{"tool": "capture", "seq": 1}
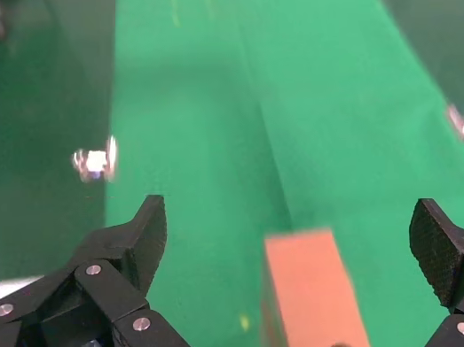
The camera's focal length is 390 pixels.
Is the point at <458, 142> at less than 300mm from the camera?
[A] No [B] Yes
[A] No
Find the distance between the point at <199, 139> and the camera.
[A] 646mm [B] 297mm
[A] 646mm
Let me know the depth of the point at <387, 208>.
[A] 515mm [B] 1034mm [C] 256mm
[A] 515mm
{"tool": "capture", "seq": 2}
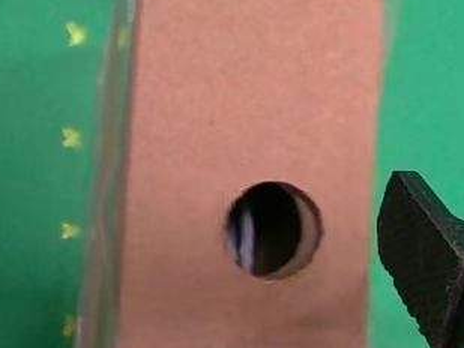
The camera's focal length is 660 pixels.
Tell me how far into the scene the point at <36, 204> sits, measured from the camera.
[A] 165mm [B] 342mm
[B] 342mm
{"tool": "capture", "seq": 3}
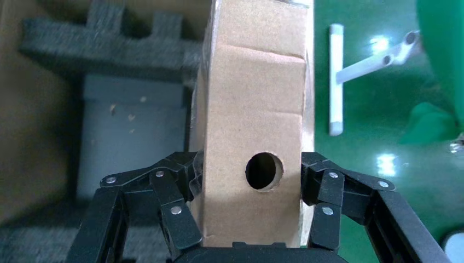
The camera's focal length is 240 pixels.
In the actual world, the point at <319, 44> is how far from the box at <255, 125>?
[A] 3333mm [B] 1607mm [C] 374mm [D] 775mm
[C] 374mm
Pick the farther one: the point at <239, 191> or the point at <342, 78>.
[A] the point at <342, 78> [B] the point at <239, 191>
[A] the point at <342, 78>
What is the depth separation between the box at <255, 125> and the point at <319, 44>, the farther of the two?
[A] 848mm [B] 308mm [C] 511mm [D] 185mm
[B] 308mm
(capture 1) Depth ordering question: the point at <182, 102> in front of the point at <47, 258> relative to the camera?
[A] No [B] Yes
[A] No
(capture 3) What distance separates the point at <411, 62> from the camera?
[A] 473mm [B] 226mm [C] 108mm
[A] 473mm
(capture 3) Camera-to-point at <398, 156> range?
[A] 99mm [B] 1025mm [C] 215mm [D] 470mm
[D] 470mm
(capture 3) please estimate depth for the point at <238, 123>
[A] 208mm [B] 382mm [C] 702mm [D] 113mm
[D] 113mm
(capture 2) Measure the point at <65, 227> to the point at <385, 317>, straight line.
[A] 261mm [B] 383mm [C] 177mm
[C] 177mm
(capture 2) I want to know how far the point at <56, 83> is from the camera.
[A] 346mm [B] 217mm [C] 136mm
[A] 346mm
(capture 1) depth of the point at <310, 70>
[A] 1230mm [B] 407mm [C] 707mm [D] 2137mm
[C] 707mm
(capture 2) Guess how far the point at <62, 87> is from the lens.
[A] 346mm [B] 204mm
[A] 346mm
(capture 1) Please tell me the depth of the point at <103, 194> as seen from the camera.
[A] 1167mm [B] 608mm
[B] 608mm
